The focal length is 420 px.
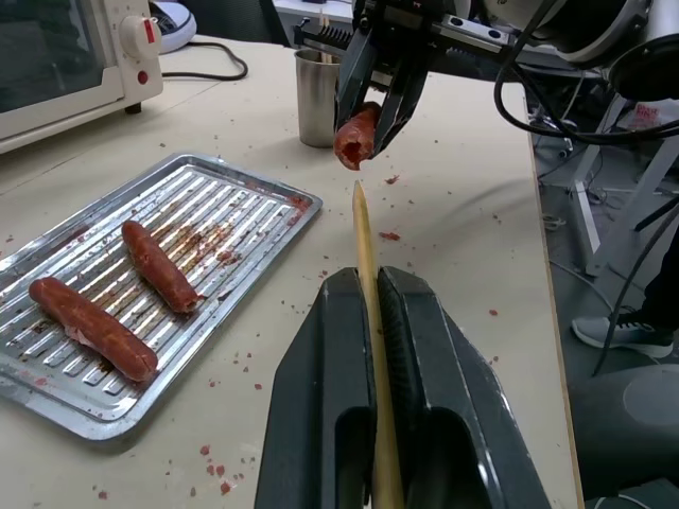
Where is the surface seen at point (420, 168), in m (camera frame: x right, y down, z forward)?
(0.080, -0.087, 0.408)

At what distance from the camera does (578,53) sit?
11.03 inches

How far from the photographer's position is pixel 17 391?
19.0 cm

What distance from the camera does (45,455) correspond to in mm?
172

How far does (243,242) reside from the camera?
292mm

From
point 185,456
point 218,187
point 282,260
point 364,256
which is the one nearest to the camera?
point 364,256

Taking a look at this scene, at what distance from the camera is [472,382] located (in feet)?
0.210

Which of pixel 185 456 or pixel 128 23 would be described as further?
pixel 128 23

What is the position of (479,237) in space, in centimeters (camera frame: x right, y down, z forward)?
(10.9, -1.6, 32.4)

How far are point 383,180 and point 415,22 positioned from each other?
17.5cm

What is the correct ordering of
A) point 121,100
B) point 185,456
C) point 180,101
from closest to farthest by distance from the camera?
point 185,456 → point 121,100 → point 180,101

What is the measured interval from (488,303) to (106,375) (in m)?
0.220

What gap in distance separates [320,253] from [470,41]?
0.508 ft

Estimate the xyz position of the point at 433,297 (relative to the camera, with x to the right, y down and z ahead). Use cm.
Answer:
(1.8, 0.8, 7.9)

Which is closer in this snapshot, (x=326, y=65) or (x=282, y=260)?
(x=282, y=260)

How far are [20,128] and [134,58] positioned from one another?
0.450ft

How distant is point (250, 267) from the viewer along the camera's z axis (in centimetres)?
27.1

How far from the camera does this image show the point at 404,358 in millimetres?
67

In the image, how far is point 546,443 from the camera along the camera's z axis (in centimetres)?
19.7

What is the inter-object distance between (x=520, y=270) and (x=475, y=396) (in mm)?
257

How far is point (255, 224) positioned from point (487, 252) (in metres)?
0.172

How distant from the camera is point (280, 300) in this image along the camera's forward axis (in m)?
0.252
